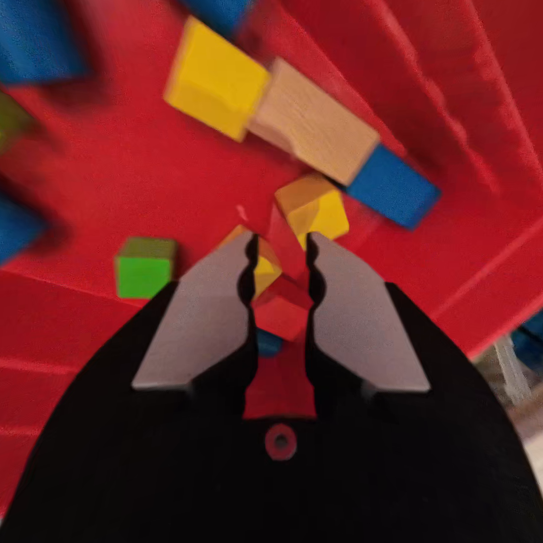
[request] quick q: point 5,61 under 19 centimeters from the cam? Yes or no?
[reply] Yes
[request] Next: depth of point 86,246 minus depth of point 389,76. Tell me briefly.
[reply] About 5.2 centimeters further away.
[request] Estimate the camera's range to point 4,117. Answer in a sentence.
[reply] Its depth is about 10.1 centimeters.
